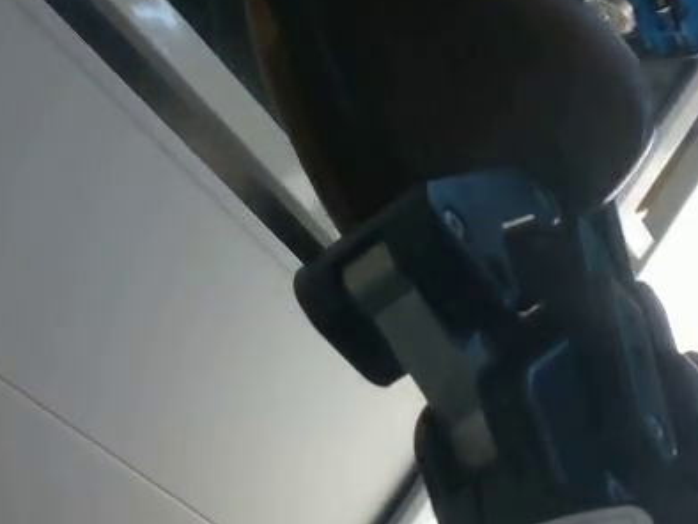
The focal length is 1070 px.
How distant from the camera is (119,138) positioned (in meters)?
1.411

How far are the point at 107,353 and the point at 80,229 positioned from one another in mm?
175

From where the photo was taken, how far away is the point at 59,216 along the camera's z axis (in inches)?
53.65

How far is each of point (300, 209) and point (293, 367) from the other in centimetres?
46.1

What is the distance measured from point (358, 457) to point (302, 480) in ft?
0.437

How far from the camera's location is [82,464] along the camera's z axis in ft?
4.781

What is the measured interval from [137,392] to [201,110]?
23.51 inches

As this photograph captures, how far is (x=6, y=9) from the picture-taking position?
50.21 inches

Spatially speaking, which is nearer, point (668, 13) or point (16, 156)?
point (16, 156)

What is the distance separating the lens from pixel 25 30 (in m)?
1.295

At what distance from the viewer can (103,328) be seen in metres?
1.441

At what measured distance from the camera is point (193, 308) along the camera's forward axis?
1.547m

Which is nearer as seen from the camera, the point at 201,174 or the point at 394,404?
the point at 201,174

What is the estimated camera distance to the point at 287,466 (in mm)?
1750

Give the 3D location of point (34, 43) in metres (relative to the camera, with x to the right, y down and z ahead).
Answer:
(-0.362, -0.251, 1.307)

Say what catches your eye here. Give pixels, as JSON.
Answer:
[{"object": "cup", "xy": [431, 62]}]

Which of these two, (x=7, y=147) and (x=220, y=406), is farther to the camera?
(x=220, y=406)

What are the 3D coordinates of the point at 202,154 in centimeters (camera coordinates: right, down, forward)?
(-25.5, -18.7, 193.7)
